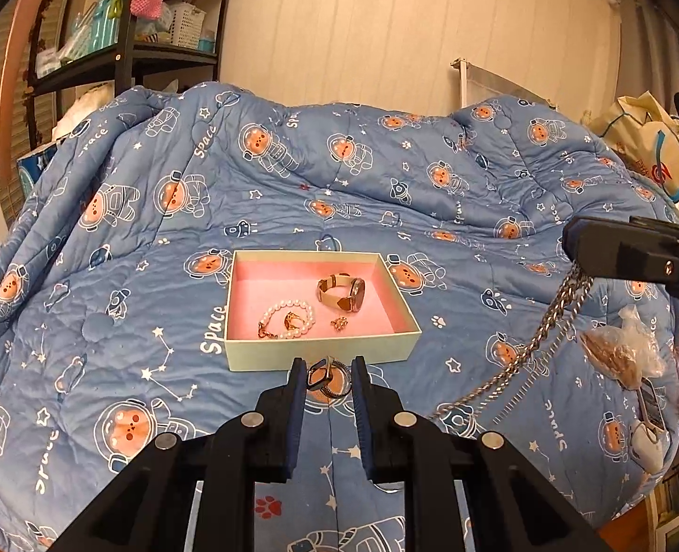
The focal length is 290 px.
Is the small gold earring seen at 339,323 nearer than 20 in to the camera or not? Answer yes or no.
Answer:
Yes
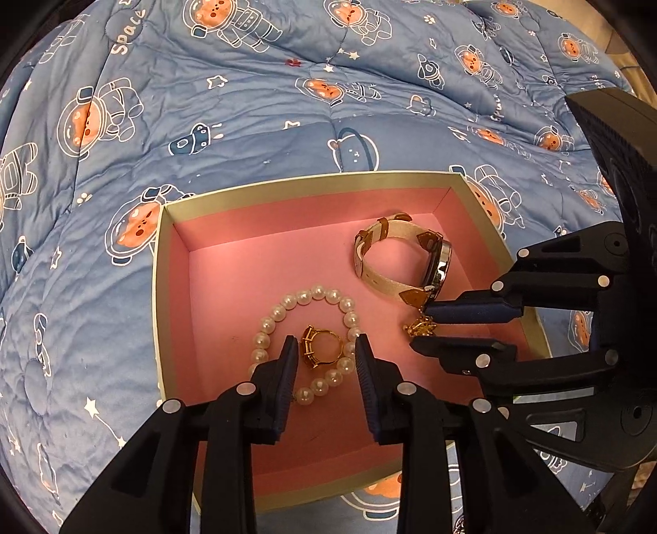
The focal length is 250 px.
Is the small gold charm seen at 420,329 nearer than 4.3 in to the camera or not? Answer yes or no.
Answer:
No
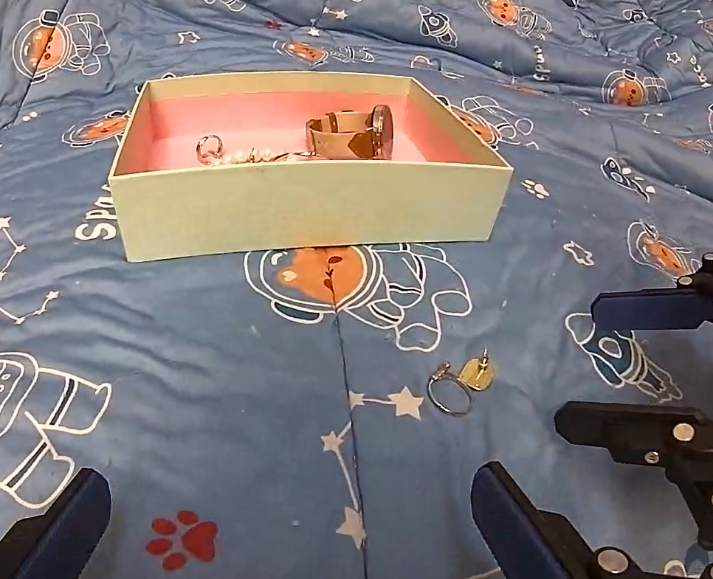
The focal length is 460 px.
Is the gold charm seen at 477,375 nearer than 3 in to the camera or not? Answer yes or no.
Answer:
No
